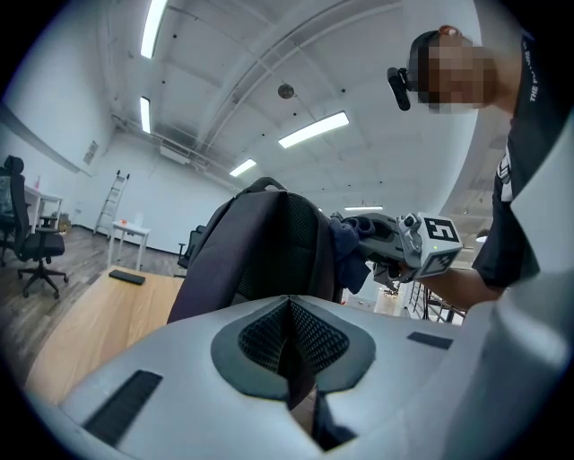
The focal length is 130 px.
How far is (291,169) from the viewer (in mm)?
4351

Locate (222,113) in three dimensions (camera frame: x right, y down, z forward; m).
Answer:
(-1.430, -2.574, 2.279)

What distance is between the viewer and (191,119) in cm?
234.2

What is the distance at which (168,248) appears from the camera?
3338 millimetres

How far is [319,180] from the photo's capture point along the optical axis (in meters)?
4.615

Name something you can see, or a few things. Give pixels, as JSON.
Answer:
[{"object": "backpack", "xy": [261, 252]}]

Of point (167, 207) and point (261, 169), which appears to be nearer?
point (167, 207)

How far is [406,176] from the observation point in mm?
3100

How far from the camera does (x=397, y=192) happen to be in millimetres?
3944

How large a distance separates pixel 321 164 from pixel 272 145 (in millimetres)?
1565

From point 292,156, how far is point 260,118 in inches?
58.34

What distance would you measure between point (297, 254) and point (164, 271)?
3.329 m

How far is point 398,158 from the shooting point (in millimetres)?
2664

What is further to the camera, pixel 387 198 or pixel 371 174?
pixel 387 198

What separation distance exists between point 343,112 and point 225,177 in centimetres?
416.1

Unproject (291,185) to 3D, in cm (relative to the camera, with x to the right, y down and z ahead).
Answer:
(17.2, -183.4, 541.0)

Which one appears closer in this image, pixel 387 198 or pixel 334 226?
pixel 334 226

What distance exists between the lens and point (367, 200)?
502.6cm
